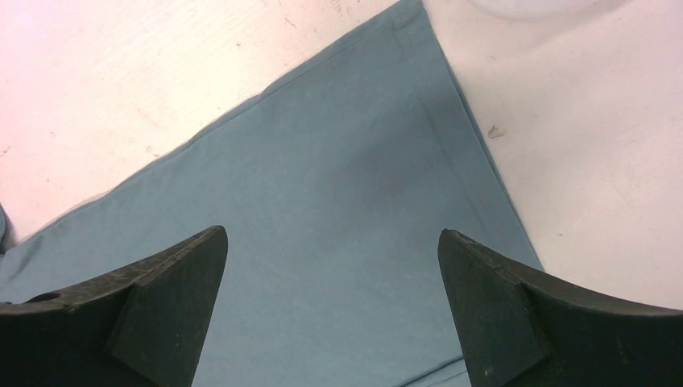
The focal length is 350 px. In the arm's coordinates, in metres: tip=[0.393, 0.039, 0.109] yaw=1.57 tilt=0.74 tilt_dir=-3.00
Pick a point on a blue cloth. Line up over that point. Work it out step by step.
Blue cloth: at (340, 168)
Where the gripper would land: (352, 197)
Error right in the picture ≈ -0.009 m
Error up in the picture ≈ 0.020 m
Picture right, in the arm's axes = (cos(yaw), sin(yaw)) = (cos(1.57), sin(1.57)) = (0.001, 1.000)
Picture up, in the arm's axes = (-sin(yaw), cos(yaw)) = (-1.000, 0.001)
Move = error right × picture right + error up × picture up = -0.009 × (0.001, 1.000) + 0.020 × (-1.000, 0.001) = (-0.020, -0.009) m
Goal = tip + move = (0.393, 0.039) + (-0.020, -0.009) = (0.373, 0.030) m
Length of the move = √((-0.020)² + (-0.009)²) = 0.022 m
Lined up before moving (within 0.02 m)? 0.022 ≥ 0.02, so no
